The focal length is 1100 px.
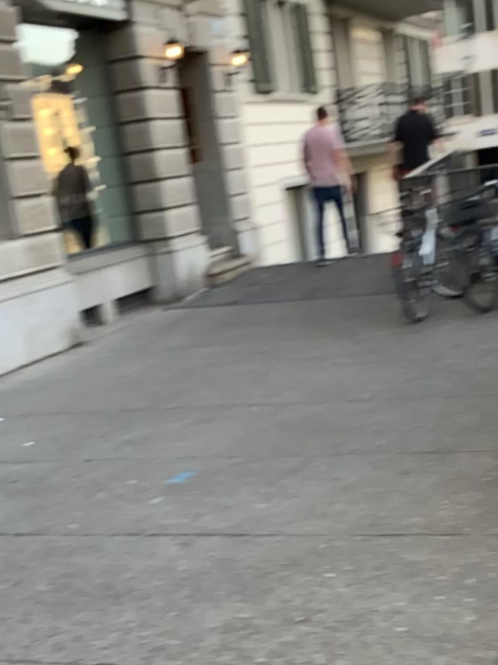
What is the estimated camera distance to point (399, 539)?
4080mm

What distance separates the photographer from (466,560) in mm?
3783

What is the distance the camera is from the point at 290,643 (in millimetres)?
3285

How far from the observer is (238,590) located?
377 centimetres

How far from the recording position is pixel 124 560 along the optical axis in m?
4.22
